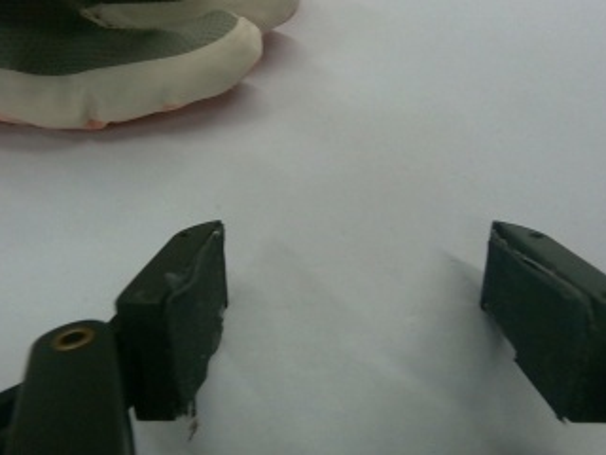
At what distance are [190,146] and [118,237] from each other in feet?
0.129

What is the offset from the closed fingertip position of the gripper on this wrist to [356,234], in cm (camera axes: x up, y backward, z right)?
(0.4, -1.6, 0.3)

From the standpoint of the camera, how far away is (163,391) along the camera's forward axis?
2.65 inches

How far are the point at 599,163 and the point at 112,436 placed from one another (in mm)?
162

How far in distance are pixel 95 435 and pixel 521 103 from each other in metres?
0.167

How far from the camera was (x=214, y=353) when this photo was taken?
111 millimetres

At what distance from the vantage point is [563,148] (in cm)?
14.2

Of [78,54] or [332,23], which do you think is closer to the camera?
[78,54]

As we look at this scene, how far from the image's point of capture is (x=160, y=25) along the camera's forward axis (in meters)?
0.136

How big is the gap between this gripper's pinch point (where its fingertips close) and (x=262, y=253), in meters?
0.029

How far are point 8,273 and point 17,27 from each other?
75 millimetres

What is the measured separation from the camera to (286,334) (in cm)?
11.4

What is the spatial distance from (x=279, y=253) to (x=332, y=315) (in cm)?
2.5

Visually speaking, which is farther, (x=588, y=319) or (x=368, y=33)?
(x=368, y=33)

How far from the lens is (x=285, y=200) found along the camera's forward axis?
0.134 m

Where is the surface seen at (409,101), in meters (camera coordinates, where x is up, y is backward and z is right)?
(0.048, -0.154, 0.041)

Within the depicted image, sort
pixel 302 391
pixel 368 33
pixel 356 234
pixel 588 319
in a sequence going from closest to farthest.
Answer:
pixel 588 319 < pixel 302 391 < pixel 356 234 < pixel 368 33

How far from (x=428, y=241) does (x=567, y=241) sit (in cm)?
4.4

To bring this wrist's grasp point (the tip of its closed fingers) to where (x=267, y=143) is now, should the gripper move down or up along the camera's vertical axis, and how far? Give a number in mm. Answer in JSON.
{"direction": "up", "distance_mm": 36}

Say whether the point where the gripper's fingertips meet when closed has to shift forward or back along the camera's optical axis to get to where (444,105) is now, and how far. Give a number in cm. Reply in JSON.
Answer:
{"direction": "forward", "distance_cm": 4.1}

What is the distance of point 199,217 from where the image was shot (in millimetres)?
132

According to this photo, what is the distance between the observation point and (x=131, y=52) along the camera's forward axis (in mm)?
132

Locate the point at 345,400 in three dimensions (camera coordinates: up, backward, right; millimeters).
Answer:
(-45, -105, 11)

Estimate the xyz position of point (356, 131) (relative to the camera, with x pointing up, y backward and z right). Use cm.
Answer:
(3.4, -14.8, 2.0)

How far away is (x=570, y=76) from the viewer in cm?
16.0

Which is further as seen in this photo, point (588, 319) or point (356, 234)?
point (356, 234)

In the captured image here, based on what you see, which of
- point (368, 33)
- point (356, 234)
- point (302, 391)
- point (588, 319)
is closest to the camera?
point (588, 319)
